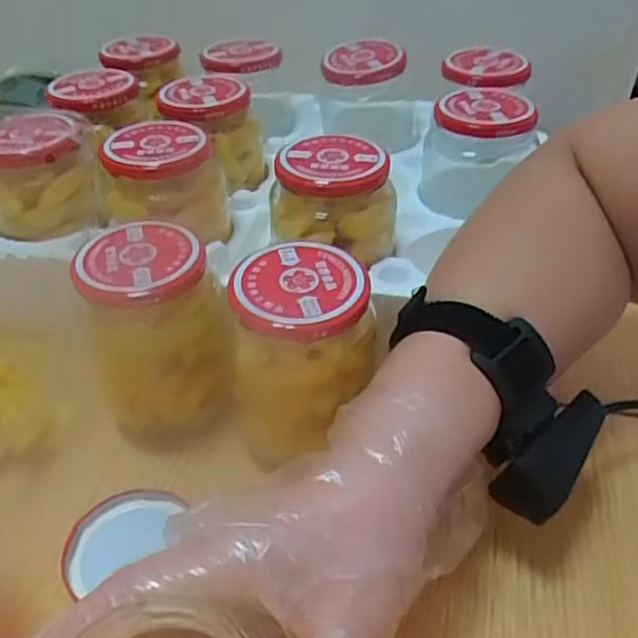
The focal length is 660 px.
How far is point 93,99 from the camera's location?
0.506 metres

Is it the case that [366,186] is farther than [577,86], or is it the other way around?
[577,86]

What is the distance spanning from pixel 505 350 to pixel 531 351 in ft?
0.049

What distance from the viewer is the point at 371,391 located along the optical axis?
0.983 feet

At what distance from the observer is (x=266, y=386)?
1.099 ft

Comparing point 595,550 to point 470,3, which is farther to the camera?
point 470,3

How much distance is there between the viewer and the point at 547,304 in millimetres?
329

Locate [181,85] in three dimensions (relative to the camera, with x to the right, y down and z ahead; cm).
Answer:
(-10.6, -18.1, 51.1)

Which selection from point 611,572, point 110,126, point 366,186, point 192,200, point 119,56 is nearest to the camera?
point 611,572

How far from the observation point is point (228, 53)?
575mm

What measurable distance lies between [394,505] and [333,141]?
0.846 feet

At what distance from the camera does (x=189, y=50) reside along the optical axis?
1.989 feet

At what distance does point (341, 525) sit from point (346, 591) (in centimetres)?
2.2

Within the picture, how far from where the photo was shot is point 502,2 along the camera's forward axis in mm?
622

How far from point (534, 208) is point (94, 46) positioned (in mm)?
498

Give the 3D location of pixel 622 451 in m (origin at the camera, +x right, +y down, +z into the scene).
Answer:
(0.181, 0.079, 0.392)

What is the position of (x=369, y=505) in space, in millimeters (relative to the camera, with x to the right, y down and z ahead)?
(19, 70, 247)

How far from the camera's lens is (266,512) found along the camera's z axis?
24.4 centimetres

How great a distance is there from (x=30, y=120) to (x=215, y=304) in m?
0.225

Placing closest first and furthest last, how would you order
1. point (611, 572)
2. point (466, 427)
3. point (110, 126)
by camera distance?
point (466, 427) → point (611, 572) → point (110, 126)

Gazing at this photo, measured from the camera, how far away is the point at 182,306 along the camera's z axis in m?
0.359
